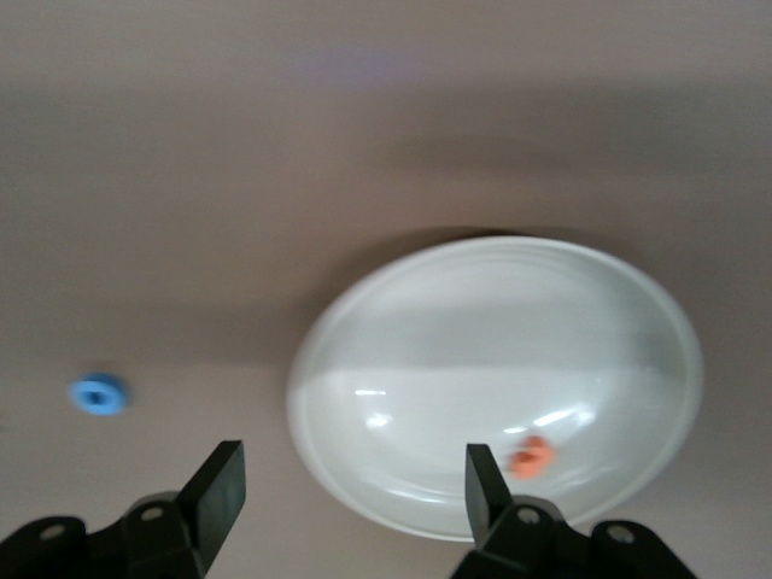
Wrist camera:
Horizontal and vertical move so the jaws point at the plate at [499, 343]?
right by 68 millimetres; up by 25 millimetres
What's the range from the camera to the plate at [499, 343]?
238 millimetres
